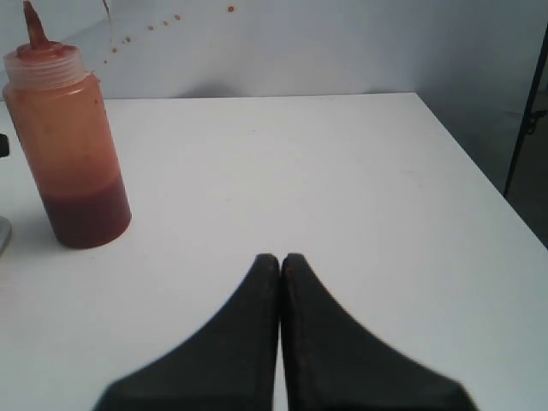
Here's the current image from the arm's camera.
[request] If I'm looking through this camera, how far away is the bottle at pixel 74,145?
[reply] ~14.0 in
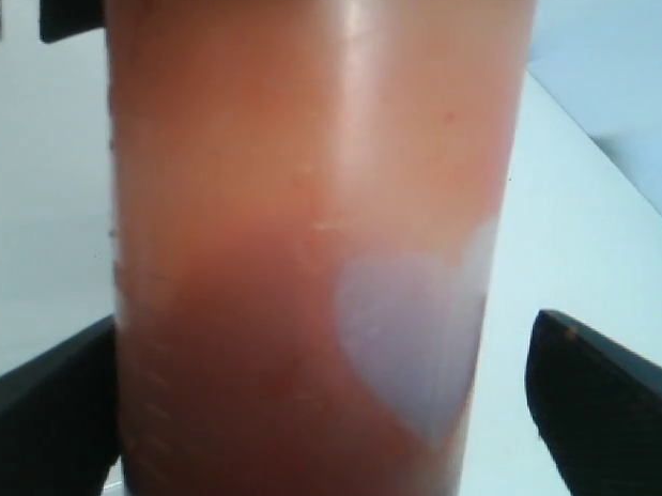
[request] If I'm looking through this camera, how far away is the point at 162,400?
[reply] ~3.2 in
